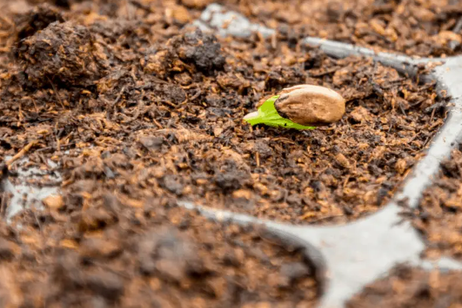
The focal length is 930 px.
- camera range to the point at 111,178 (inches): 4.5
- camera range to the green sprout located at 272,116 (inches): 4.9
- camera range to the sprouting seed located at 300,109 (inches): 4.8
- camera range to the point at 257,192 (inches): 4.6
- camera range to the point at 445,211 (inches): 4.5
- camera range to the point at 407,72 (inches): 5.4
